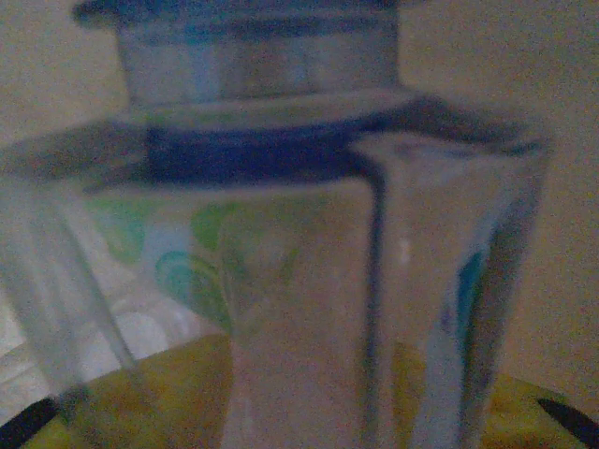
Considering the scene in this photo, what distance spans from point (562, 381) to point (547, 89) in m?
0.189

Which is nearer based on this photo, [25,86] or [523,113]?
[25,86]

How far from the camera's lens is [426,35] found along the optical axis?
0.744ft

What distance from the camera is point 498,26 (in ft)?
0.758

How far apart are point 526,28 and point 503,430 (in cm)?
26.2

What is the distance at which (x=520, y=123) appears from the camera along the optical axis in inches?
9.28

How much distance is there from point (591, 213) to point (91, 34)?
33.1 cm

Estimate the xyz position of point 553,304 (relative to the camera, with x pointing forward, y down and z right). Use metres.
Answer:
(0.233, 0.052, 0.164)

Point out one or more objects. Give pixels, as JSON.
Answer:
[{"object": "clear plastic bottle", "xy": [299, 281]}]

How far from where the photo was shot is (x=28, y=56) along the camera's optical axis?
0.210 m

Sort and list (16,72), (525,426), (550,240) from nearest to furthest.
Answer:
(525,426) → (16,72) → (550,240)

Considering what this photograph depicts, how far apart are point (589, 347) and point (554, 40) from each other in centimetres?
20.1

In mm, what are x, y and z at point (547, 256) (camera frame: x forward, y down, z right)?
(233, 21, 160)

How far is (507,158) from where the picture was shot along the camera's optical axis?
0.242 m

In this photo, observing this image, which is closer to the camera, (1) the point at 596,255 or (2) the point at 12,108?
(2) the point at 12,108

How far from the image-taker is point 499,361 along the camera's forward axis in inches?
9.12

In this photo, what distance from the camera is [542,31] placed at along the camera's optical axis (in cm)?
23.3

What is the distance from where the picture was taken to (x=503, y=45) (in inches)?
9.10
